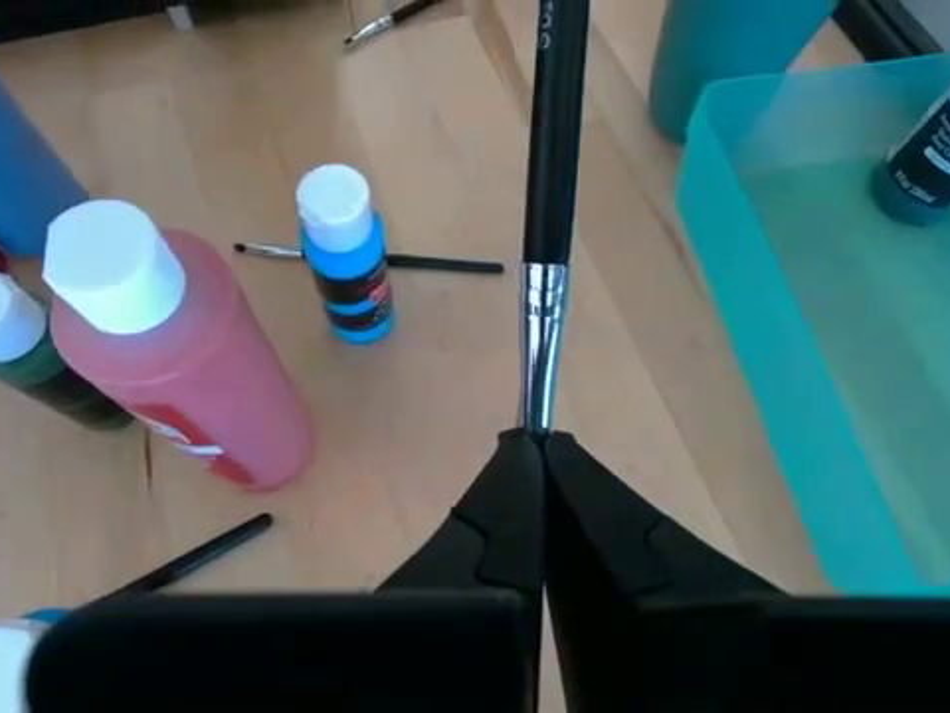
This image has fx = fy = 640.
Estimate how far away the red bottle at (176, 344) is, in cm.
17.8
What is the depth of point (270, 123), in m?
0.37
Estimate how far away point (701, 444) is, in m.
0.31
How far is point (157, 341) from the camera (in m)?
0.17
